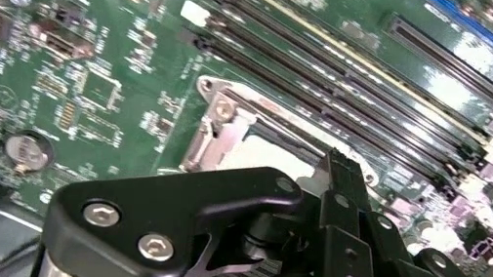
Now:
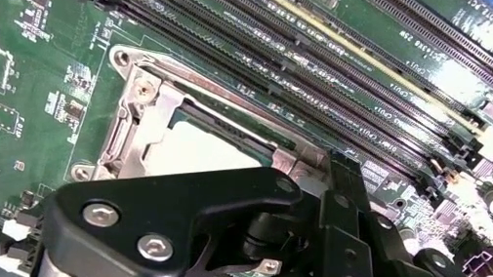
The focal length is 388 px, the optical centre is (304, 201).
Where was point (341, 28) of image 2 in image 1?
[380, 64]
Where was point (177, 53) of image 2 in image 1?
[250, 82]
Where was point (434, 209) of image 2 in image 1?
[450, 203]
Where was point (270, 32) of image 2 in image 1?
[325, 66]
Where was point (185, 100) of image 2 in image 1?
[256, 119]
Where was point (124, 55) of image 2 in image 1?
[209, 83]
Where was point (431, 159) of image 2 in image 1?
[446, 164]
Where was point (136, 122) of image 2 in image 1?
[214, 135]
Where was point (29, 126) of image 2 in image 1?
[126, 138]
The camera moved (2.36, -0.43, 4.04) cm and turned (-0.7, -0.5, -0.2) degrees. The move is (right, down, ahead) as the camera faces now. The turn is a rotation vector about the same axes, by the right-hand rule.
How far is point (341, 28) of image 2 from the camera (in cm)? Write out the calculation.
Match in image 1: (380, 64)
Lens distortion: small
With the camera's turn undone = (380, 64) rotated by (0.7, 0.5, 0.2) degrees = (384, 59)
Disparity in x = 384 - 341 = 43 px
Pixels from centre = 384 - 304 = 80 px
Depth = (focal length * move right - pixels from centre * move ahead) / disparity = (388 * 2.36 - 80 * 4.04) / 43 = (915.68 - 323.2) / 43 = 592.48 / 43 = 13.8 cm
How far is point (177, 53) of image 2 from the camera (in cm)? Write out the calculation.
Match in image 1: (250, 82)
Lens distortion: small
With the camera's turn undone = (250, 82) rotated by (0.7, 0.5, 0.2) degrees = (254, 77)
Disparity in x = 254 - 177 = 77 px
Pixels from centre = 254 - 304 = -50 px
Depth = (focal length * move right - pixels from centre * move ahead) / disparity = (388 * 2.36 - (-50) * 4.04) / 77 = (915.68 - (-202)) / 77 = 1117.68 / 77 = 14.5 cm
